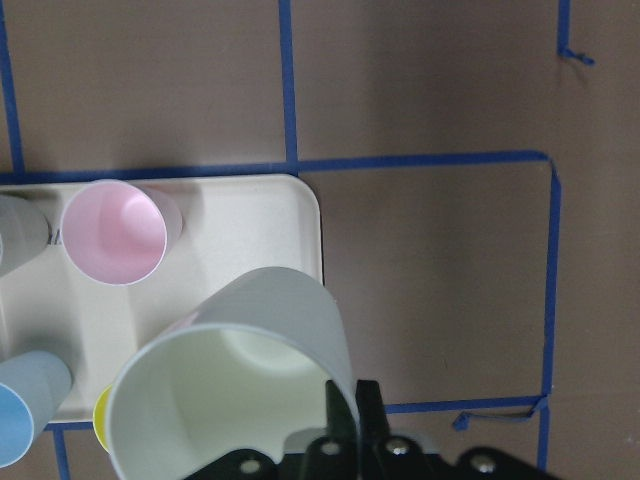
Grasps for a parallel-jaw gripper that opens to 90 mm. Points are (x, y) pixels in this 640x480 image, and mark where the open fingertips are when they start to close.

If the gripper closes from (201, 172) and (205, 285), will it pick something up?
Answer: No

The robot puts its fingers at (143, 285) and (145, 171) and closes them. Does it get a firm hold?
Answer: Yes

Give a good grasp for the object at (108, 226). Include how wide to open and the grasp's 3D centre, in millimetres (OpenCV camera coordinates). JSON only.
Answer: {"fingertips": [[127, 172], [168, 267]], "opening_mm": 90, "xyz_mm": [-153, -19, 409]}

